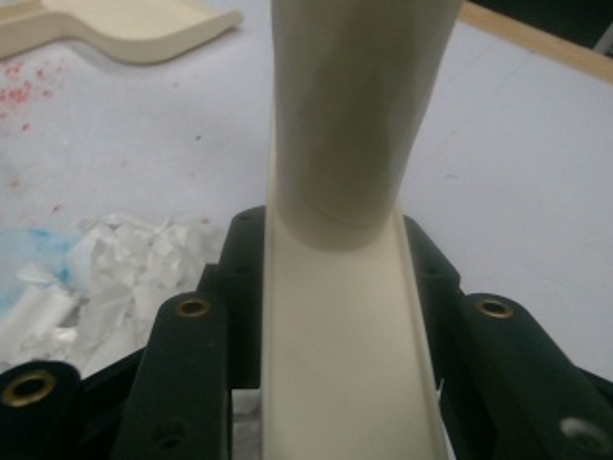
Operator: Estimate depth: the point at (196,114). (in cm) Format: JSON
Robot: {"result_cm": 25.4}
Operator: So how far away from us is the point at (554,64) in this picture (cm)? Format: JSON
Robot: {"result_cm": 34.9}
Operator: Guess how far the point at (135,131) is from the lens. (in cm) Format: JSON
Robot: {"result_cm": 23.7}
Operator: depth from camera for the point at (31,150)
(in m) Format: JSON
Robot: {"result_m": 0.218}
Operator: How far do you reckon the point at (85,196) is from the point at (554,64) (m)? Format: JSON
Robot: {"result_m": 0.366}
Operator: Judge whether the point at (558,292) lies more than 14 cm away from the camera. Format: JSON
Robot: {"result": true}
